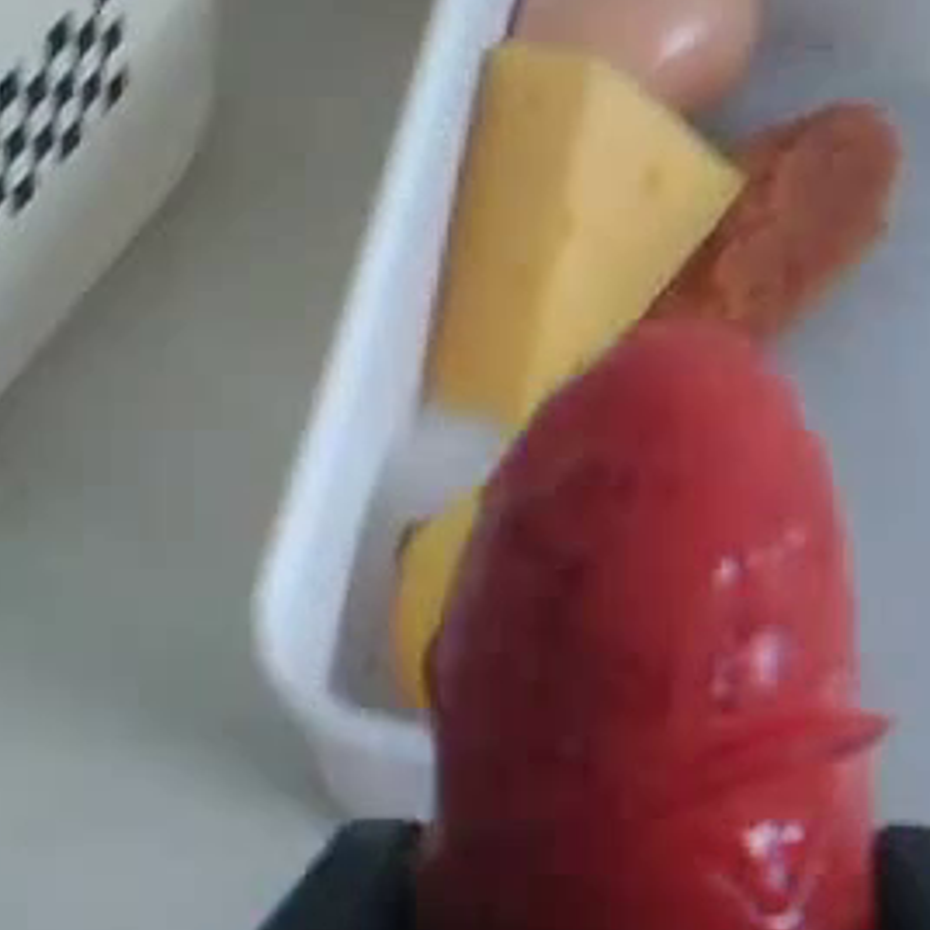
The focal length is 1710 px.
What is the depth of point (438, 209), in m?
0.323
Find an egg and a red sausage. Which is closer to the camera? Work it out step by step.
Egg: pixel (657, 1), depth ≈ 36.0 cm
Red sausage: pixel (643, 879), depth ≈ 9.0 cm
Comparison: 9.0 < 36.0
Closer to the camera: red sausage
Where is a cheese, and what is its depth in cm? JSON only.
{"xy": [588, 196], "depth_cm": 33.1}
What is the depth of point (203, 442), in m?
0.345
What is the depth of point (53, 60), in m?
0.276
